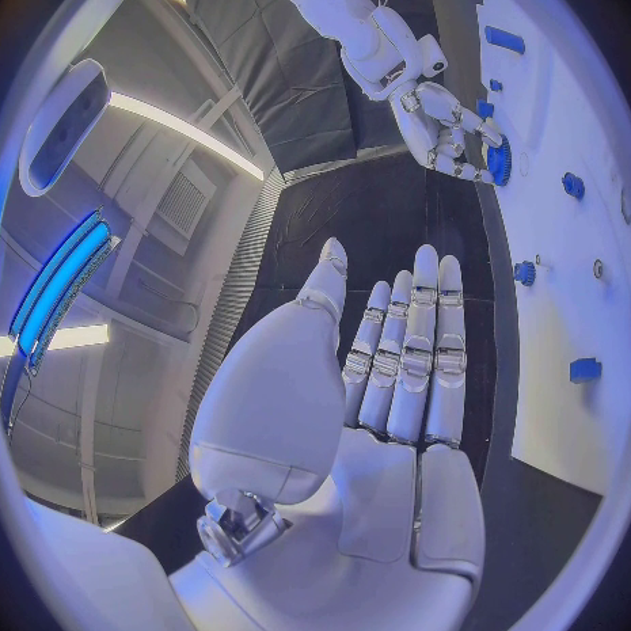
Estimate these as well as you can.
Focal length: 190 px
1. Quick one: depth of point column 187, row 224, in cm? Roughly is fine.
170
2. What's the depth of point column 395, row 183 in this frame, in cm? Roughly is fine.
87
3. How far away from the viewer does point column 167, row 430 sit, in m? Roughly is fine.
1.31
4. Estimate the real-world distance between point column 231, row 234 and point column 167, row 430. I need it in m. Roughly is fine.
1.83
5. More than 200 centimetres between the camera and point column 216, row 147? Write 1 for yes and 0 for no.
0
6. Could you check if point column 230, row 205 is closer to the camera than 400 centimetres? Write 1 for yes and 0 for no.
1
